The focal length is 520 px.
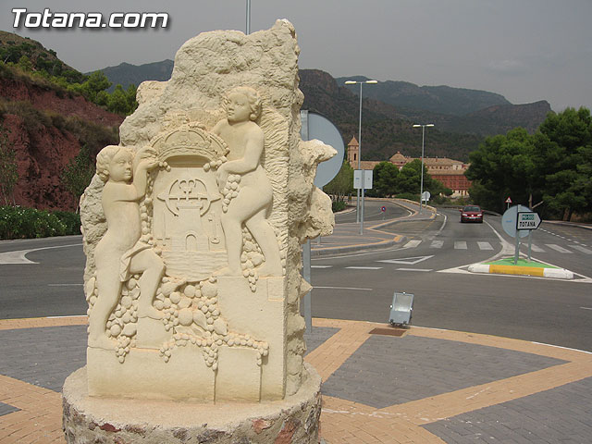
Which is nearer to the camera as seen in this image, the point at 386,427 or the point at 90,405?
the point at 90,405

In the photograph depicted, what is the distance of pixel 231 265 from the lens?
3.73 metres

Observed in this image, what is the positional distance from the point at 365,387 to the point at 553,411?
1.84 metres

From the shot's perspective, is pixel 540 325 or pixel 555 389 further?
pixel 540 325

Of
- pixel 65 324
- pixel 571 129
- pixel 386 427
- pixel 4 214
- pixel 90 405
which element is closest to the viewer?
pixel 90 405

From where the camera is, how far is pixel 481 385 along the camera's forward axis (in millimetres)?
5750

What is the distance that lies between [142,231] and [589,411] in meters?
4.57

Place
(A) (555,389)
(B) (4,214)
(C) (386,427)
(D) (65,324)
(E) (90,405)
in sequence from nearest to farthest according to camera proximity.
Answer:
1. (E) (90,405)
2. (C) (386,427)
3. (A) (555,389)
4. (D) (65,324)
5. (B) (4,214)

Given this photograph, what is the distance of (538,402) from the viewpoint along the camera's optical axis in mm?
5289

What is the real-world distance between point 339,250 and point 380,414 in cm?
1429

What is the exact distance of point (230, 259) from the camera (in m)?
3.72

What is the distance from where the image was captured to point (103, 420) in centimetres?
346

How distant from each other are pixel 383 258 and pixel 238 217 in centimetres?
1465

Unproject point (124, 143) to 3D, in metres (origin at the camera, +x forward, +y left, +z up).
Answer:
(4.04, 1.33, 0.61)

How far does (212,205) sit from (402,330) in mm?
5188

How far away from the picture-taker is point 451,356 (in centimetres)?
681

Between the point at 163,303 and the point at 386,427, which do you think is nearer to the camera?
the point at 163,303

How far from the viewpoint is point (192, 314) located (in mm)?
3754

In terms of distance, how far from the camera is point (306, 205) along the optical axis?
13.5ft

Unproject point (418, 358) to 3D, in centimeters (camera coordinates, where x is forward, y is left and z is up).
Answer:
(671, -158, -176)

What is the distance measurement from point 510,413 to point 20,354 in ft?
18.6

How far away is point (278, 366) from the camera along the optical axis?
372 cm

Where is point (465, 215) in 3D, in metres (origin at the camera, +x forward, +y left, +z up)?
(37.25, -12.14, 0.43)
